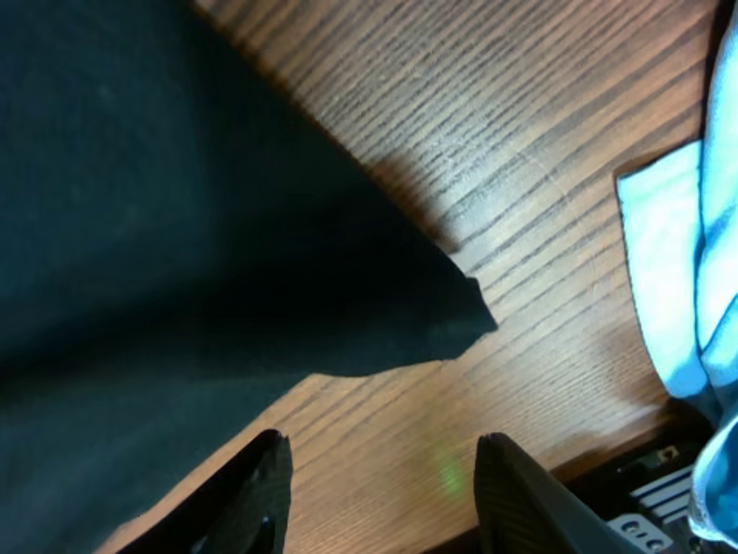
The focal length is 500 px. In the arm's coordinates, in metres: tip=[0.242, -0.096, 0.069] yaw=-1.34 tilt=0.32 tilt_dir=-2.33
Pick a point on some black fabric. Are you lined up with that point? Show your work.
Black fabric: pixel (159, 259)
Going straight down, the gripper lands at: (340, 240)
Error right in the image ~ -0.052 m
Error up in the image ~ -0.001 m
Image right, in the arm's axes = (cos(yaw), sin(yaw)) = (cos(-1.34), sin(-1.34)) = (0.229, -0.973)
Image up, in the arm's axes = (-sin(yaw), cos(yaw)) = (0.973, 0.229)
Move = error right * image right + error up * image up = -0.052 * (0.229, -0.973) + (-0.001) * (0.973, 0.229) = (-0.013, 0.050) m
New position = tip + move = (0.242, -0.096) + (-0.013, 0.050) = (0.229, -0.046) m
Length of the move = sqrt((-0.013)**2 + 0.050**2) = 0.052 m
Lined up (within 0.02 m)? 0.052 >= 0.02, so no
